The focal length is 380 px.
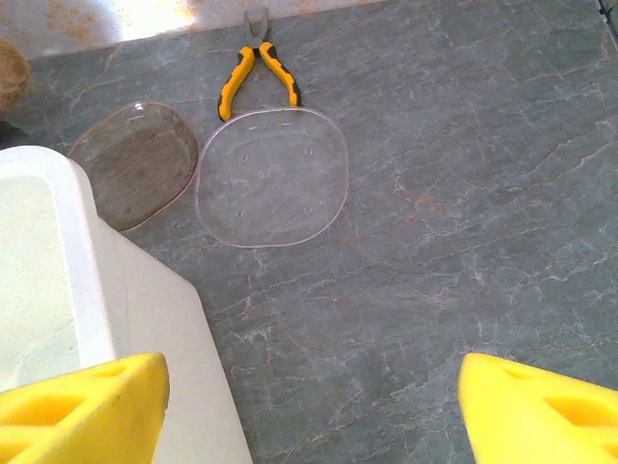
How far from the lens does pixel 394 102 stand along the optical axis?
1.248ft

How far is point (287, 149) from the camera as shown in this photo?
38.0 centimetres

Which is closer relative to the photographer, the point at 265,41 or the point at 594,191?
the point at 594,191

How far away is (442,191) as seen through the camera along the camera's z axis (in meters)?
0.337

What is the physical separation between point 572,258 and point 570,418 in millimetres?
277

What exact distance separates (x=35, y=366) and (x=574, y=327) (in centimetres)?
45.1

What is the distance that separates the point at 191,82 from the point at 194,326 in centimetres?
29.0

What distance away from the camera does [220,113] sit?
39.3cm

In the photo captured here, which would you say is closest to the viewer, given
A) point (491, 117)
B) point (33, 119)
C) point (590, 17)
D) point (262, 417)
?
point (262, 417)

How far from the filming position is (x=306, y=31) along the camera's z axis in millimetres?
437

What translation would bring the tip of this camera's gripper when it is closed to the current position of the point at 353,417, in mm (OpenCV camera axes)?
(30, 106, 189)

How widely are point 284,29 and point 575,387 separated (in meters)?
0.465

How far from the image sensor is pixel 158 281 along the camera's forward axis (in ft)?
0.841

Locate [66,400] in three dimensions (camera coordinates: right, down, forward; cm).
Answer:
(-4.6, 3.2, 7.0)

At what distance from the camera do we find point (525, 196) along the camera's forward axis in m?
0.323

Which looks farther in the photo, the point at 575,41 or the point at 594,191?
the point at 575,41

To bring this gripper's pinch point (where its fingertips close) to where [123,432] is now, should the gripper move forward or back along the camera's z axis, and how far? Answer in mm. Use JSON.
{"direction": "back", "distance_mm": 20}

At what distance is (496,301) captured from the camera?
0.972 ft

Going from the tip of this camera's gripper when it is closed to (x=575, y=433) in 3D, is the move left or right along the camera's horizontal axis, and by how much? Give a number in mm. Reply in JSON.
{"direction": "right", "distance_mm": 40}

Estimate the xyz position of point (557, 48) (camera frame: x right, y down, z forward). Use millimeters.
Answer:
(245, -180, 374)

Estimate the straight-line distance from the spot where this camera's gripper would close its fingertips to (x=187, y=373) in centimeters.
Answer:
17.2

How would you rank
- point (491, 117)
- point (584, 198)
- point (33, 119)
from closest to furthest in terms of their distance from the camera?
point (584, 198) < point (491, 117) < point (33, 119)

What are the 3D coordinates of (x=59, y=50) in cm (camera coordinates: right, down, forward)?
(-33.3, -23.3, 49.1)

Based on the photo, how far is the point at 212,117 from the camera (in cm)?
41.1

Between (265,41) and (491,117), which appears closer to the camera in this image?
(491,117)

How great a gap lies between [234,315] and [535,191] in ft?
0.923

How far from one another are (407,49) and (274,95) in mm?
151
